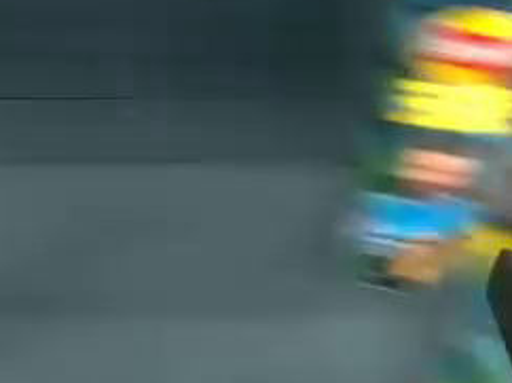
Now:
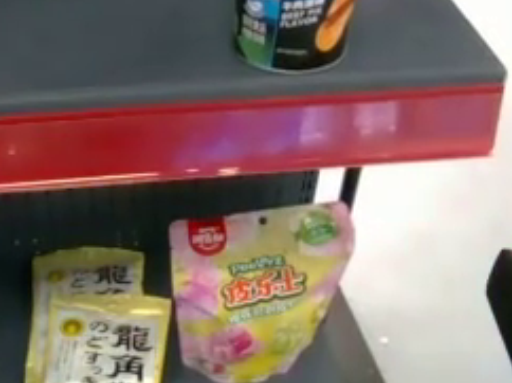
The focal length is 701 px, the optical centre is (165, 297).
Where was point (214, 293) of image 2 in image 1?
out of view
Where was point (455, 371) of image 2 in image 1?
out of view
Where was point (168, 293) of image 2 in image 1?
out of view
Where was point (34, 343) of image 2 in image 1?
out of view
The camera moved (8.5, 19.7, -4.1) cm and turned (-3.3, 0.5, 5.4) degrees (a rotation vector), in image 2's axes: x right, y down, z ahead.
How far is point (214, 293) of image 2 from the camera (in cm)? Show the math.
Same point in image 1: out of view, so can't triangulate
Estimated depth ≈ 67.6 cm
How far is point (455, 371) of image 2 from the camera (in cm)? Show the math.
Same point in image 1: out of view, so can't triangulate
Estimated depth ≈ 145.3 cm
